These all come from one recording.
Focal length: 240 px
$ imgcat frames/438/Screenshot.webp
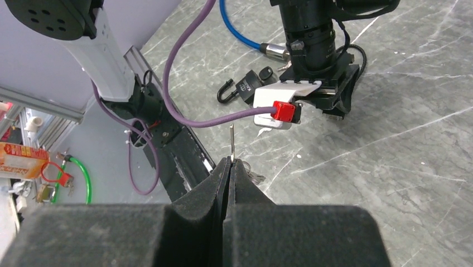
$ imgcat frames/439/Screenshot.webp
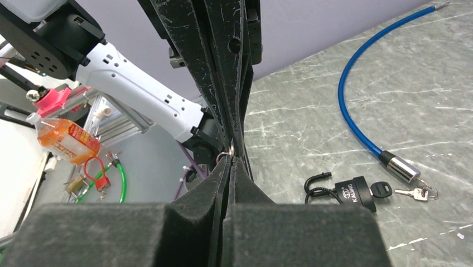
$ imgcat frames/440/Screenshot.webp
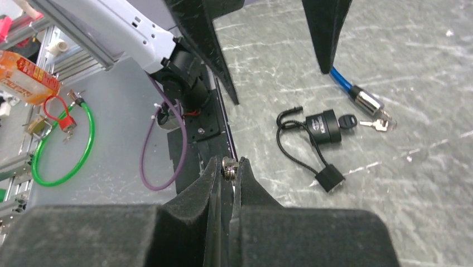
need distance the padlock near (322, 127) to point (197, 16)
302 millimetres
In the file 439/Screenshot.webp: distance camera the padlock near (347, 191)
381 millimetres
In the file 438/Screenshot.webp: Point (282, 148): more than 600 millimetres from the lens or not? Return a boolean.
false
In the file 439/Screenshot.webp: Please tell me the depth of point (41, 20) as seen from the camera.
296 millimetres
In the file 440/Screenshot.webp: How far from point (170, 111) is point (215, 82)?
118 millimetres
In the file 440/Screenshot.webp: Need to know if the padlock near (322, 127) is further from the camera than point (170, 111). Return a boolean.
false
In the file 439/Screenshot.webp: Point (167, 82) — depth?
700 millimetres
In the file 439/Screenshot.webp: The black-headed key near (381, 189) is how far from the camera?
371 millimetres
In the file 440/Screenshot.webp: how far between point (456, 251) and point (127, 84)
715 millimetres
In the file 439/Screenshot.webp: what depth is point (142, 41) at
601 millimetres
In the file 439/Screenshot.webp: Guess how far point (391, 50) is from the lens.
567 millimetres
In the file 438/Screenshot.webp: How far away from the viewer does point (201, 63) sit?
593 millimetres
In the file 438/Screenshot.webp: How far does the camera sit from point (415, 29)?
381 millimetres
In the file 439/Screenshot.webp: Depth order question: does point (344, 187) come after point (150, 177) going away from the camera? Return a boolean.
false
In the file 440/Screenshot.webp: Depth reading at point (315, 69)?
483 millimetres
